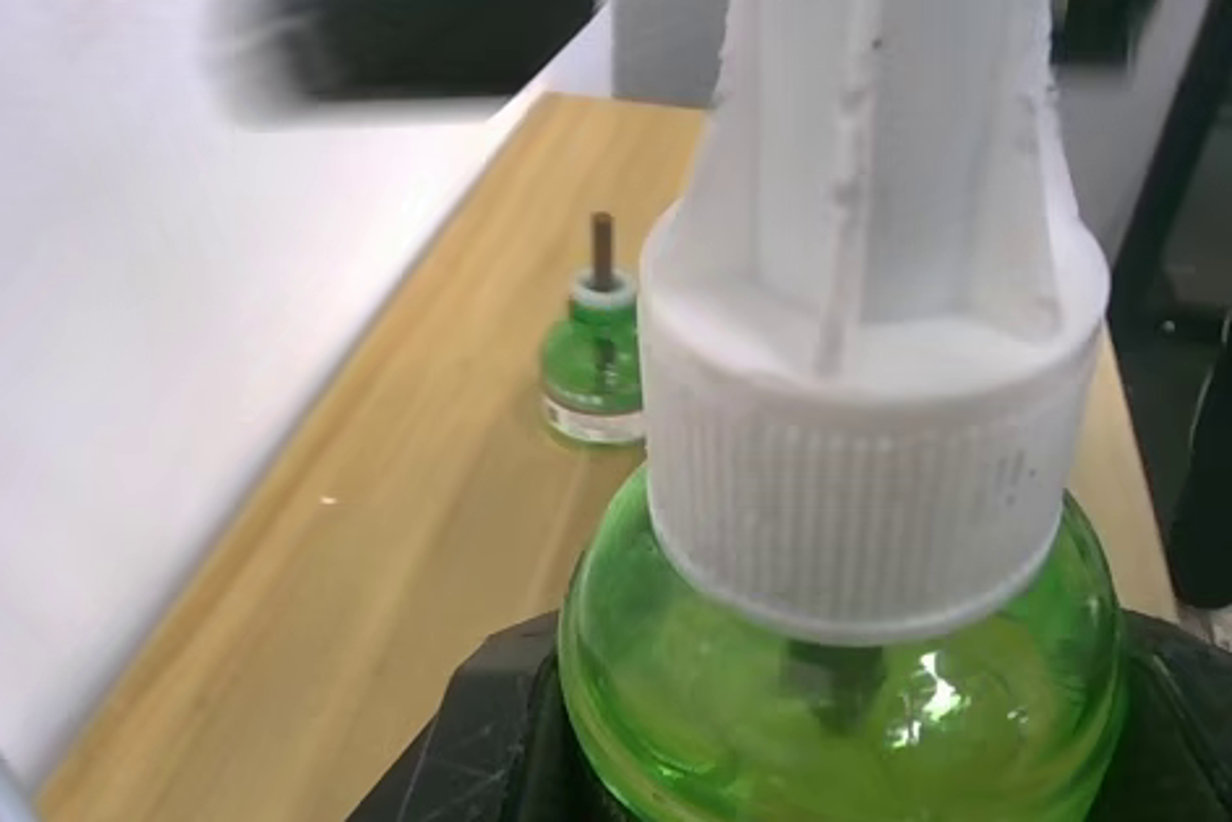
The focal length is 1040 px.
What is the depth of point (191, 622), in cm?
30.1
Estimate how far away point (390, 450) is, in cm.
36.9
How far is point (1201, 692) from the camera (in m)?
0.07
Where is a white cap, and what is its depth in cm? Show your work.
Location: (873, 304)
Edges: (643, 284), (1105, 284)
Apparent size = 1105 - 643 = 462 px
True size ~ 2.6 cm
Depth = focal length * true size / apparent size = 1040 * 2.6 / 462 = 5.9 cm
